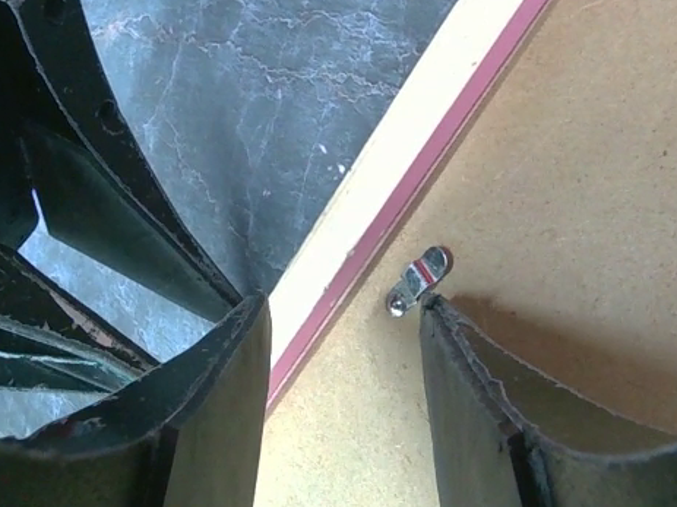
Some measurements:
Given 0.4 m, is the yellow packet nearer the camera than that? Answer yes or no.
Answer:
There isn't a yellow packet in this view.
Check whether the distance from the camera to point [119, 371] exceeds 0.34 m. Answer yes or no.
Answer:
No
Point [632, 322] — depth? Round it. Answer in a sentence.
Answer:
In this image, the depth of point [632, 322] is roughly 0.12 m.
